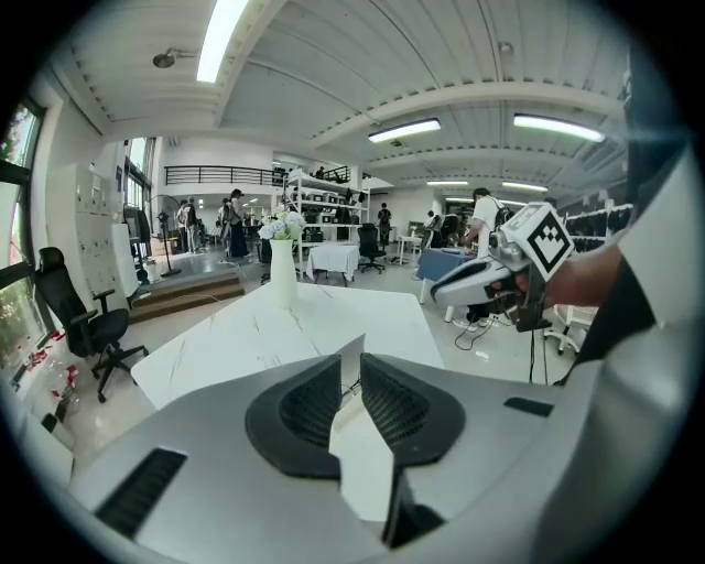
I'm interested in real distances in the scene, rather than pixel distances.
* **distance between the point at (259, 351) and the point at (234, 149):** 5.93 m.
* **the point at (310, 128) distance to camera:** 2.50 m.
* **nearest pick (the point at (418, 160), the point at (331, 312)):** The point at (331, 312).
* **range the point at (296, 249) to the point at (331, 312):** 2.86 m.
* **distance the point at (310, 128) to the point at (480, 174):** 4.93 m.
